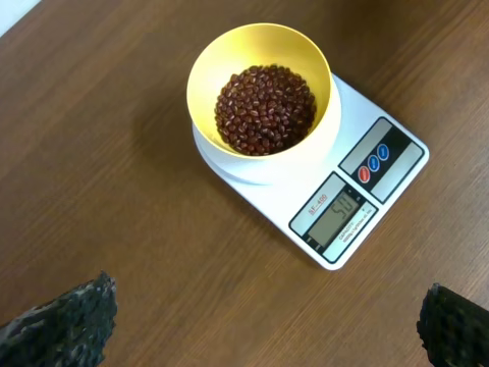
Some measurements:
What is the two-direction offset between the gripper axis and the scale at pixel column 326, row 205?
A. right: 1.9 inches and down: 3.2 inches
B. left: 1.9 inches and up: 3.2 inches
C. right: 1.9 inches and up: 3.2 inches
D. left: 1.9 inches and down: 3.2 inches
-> A. right: 1.9 inches and down: 3.2 inches
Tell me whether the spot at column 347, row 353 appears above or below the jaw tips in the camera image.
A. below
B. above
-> A. below
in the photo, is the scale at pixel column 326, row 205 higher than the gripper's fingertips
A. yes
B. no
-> A. yes
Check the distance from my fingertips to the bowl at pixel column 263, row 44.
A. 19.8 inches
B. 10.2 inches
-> B. 10.2 inches
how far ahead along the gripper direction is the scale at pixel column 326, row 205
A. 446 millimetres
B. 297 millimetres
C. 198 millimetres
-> C. 198 millimetres
